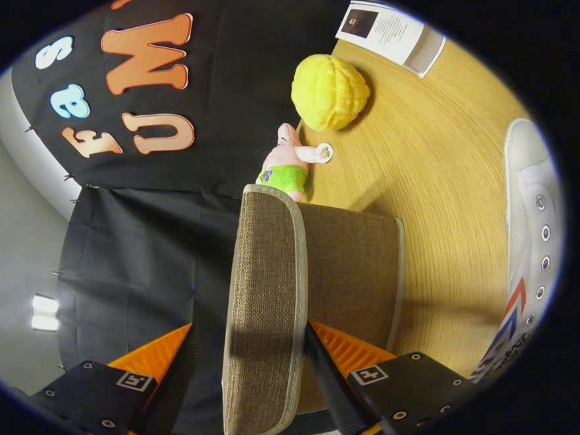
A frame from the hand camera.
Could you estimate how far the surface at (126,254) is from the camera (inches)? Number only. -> 34.0
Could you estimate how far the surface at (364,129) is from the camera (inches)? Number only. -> 12.6
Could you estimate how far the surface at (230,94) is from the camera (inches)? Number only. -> 23.5
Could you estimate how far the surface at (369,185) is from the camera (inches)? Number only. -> 12.4
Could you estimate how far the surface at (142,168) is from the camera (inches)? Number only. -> 36.2
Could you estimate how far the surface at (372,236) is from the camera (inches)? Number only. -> 8.5
